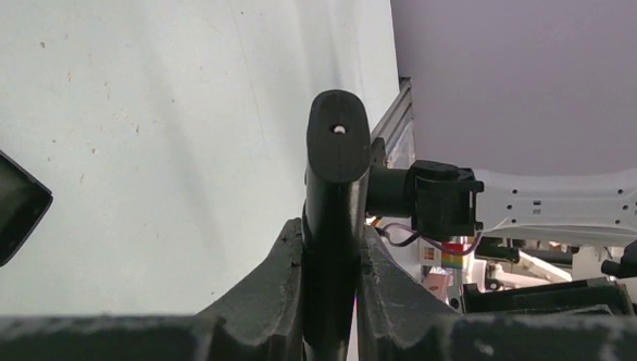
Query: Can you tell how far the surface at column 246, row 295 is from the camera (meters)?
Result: 0.090 m, roughly.
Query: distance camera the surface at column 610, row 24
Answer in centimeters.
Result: 66.7 cm, roughly.
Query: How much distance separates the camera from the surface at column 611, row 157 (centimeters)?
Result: 75.6 cm from the camera.
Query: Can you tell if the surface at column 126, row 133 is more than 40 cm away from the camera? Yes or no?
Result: No.
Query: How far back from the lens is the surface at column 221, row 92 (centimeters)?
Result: 33.9 cm or so.
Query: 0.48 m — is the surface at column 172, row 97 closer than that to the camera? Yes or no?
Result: Yes.
